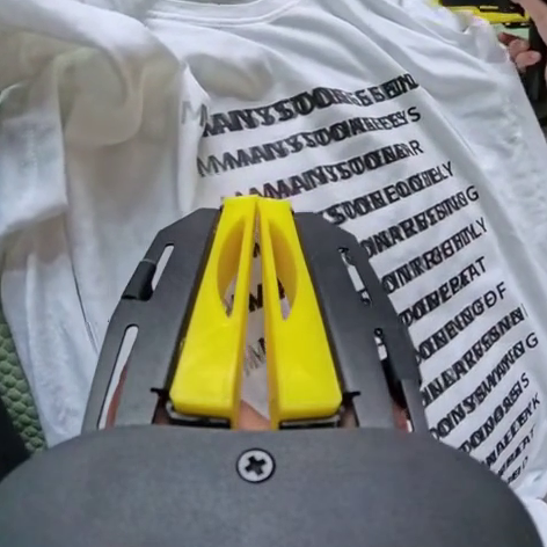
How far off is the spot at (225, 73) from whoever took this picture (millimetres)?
221 millimetres, roughly.
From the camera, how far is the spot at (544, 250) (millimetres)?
Roughly 310 millimetres from the viewpoint.
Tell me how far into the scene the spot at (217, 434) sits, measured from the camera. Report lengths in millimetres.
That's 56 millimetres.
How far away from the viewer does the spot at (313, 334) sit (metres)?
Roughly 0.082 metres.
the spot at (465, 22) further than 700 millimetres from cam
no
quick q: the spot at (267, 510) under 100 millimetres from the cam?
yes
